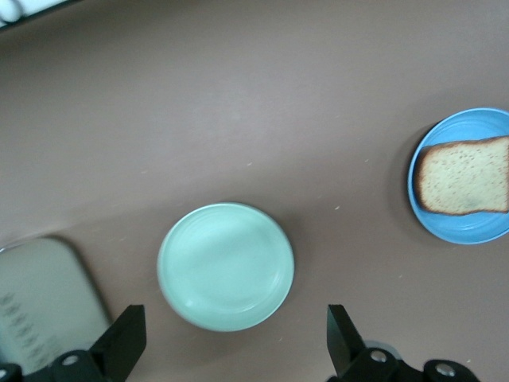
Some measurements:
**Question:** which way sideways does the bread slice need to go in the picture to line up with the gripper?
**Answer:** Left

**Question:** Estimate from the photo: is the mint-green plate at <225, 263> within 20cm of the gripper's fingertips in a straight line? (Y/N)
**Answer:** N

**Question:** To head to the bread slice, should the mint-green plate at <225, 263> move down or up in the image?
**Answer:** Up

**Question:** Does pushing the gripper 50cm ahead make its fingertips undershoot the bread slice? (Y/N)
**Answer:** N

